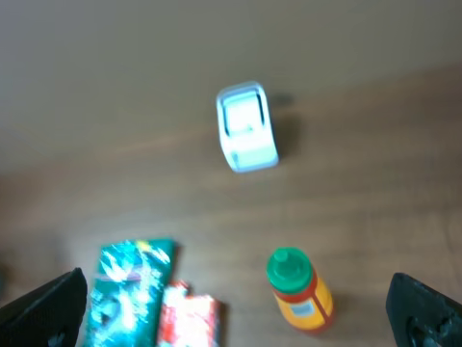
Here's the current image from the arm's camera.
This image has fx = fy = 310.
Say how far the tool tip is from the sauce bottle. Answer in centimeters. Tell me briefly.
21.2cm in a straight line.
